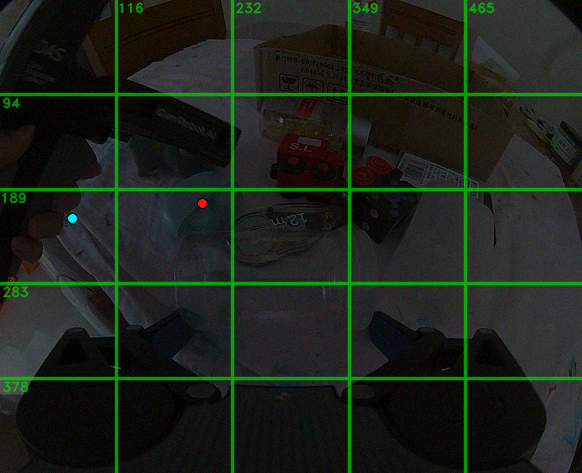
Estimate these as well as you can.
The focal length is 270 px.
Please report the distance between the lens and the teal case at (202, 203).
16.9 centimeters
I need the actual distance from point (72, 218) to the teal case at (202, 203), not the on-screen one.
13.5 centimeters
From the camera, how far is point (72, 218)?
18.6 centimeters
